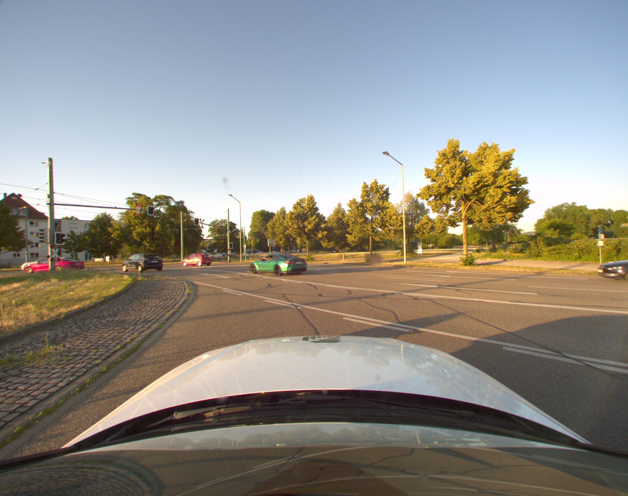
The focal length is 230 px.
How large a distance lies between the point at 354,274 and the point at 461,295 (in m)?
7.48

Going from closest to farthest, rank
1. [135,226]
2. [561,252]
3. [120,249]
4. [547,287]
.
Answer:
[547,287] < [561,252] < [135,226] < [120,249]

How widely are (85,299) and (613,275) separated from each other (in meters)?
20.7

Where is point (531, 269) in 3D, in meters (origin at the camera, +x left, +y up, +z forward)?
(-13.97, -1.49, 15.38)

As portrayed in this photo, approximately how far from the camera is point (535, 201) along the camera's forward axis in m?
17.3

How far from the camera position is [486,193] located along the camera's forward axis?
18.7 meters

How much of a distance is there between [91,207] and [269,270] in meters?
17.4

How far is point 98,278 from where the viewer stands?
40.7 ft

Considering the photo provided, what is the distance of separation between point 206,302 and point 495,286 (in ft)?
35.0

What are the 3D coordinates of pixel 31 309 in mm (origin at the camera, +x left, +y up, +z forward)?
(6948, -1508, 5693)

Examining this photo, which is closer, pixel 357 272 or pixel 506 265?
pixel 357 272

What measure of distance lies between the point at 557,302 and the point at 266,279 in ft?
37.4

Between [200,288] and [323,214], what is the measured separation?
996 inches

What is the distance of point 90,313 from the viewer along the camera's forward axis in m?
5.60

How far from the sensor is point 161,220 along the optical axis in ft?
137

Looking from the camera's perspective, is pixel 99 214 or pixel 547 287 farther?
pixel 99 214

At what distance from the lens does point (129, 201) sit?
145 feet

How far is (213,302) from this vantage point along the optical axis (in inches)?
273

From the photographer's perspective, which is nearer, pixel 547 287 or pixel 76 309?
pixel 76 309

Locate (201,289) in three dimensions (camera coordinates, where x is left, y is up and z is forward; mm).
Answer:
(4695, -1701, 9452)

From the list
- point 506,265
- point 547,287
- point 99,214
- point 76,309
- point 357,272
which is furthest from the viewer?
point 99,214

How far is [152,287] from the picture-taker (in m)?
9.81

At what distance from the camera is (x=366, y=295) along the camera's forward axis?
7.85m
